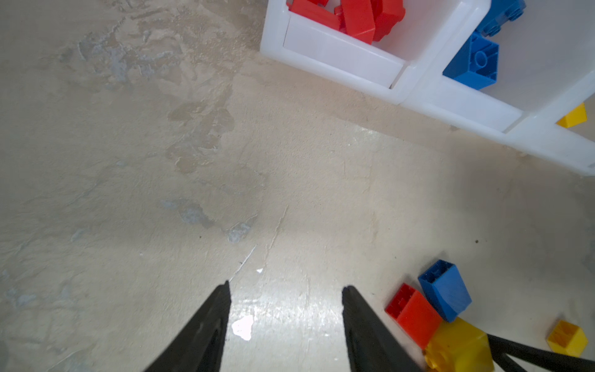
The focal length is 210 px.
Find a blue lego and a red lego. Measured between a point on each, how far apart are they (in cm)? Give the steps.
Blue lego: at (441, 281), depth ≈ 18.7 cm
Red lego: at (410, 309), depth ≈ 18.0 cm
Offset across the image ≈ 3.8 cm
Depth offset = 18.7 − 18.0 = 0.7 cm
Total distance = √(offset across the image² + depth offset²) = √(3.8² + 0.7²) = 3.9 cm
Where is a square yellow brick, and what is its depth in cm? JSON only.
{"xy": [457, 350], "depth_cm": 17.0}
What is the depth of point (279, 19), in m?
0.138
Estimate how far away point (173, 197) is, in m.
0.157
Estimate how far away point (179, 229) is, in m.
0.157
